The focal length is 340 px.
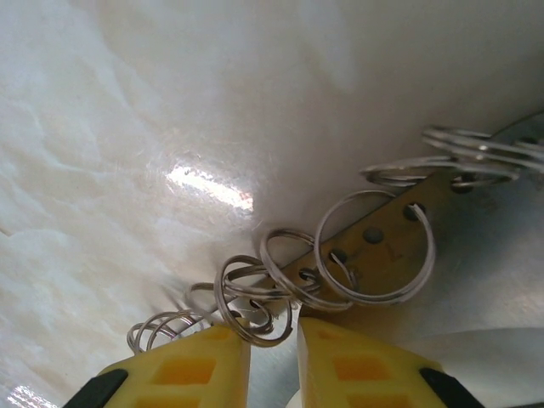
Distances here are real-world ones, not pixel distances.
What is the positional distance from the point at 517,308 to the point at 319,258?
0.043 metres

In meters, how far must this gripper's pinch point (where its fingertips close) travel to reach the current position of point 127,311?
0.062

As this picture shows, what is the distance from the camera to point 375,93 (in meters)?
0.060

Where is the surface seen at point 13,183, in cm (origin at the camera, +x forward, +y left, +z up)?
(11.0, 8.6, 0.8)

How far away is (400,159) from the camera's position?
6.4 centimetres

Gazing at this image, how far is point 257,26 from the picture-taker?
0.062 metres

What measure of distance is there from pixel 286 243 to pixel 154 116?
0.044 metres

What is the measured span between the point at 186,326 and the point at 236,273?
3.7 centimetres

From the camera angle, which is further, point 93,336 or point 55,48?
point 93,336

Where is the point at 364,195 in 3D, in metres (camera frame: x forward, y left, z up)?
(0.071, -0.019, 0.003)

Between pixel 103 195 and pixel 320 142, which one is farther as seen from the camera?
pixel 103 195

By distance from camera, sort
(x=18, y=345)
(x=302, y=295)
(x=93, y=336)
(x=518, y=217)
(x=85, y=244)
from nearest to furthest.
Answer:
(x=518, y=217), (x=302, y=295), (x=85, y=244), (x=93, y=336), (x=18, y=345)

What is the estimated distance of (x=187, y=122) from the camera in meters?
0.077

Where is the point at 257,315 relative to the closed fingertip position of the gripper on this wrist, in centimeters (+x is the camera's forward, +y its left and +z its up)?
(0.6, 0.5, 0.3)

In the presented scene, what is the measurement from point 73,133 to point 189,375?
2.74 inches

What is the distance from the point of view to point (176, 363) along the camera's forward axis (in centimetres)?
7.0

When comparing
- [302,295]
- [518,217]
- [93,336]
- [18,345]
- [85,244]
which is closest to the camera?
[518,217]

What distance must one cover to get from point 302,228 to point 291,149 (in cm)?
1.9

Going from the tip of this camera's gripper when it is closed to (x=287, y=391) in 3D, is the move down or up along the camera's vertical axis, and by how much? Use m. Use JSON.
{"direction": "down", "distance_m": 0.027}

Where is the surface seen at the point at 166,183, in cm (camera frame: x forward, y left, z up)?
(8.7, 2.8, 0.6)

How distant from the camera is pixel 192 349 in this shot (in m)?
0.072

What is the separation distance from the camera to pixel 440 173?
6.3 centimetres

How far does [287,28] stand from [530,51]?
39 mm

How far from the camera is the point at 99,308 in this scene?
129 mm

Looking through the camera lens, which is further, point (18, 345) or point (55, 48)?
point (18, 345)

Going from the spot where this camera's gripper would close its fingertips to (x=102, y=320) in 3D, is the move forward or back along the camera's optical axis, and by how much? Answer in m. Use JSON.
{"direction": "forward", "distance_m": 0.038}

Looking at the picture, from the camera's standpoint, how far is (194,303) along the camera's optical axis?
0.350 feet
